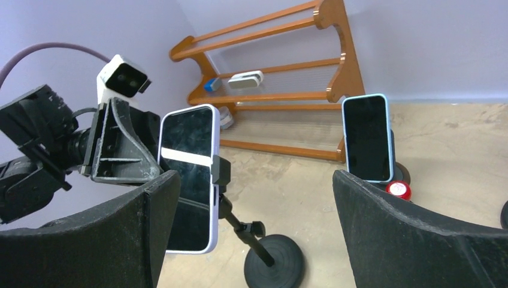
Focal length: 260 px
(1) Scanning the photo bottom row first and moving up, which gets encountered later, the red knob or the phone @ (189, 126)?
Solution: The phone.
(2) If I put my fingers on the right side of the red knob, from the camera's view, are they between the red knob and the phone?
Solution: No.
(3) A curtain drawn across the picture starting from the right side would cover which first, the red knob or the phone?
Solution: The red knob.
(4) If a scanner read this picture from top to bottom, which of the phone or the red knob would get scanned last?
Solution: The red knob.
